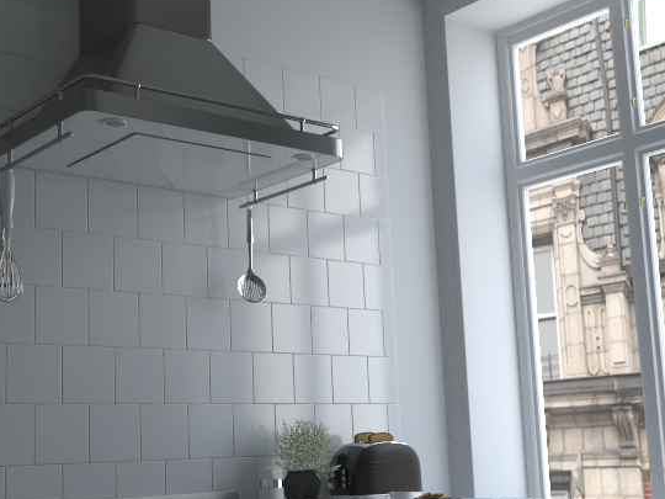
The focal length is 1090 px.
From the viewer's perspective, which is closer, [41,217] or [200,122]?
[200,122]

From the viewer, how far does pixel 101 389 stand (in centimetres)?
316

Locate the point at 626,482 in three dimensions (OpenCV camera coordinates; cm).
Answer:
(104, 83, 387)

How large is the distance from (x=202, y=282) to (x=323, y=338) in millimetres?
513

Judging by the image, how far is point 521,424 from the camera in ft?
13.7

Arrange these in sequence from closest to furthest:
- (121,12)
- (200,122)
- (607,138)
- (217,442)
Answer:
(200,122), (121,12), (217,442), (607,138)

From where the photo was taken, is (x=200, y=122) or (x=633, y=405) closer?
(x=200, y=122)

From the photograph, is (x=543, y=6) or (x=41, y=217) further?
(x=543, y=6)

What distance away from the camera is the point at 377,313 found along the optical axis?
12.8 ft

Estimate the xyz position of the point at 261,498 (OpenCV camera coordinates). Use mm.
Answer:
(-217, 761, 3321)

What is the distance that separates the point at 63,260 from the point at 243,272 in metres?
0.64

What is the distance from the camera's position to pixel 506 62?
4440mm

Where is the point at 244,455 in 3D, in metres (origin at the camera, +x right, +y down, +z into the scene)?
(-0.28, 0.65, 3.44)

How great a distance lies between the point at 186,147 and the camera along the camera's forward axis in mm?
2975

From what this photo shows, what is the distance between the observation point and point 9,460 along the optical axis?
9.66 feet

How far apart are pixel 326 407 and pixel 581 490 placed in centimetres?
105

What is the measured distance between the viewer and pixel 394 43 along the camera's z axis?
13.8ft

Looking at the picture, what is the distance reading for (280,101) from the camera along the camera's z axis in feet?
12.4

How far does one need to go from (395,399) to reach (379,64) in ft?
4.14

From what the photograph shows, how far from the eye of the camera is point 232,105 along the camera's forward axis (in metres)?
2.93

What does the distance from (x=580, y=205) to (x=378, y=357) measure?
0.98 m

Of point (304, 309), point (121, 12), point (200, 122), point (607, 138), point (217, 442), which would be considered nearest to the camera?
point (200, 122)

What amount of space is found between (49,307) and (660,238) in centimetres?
211
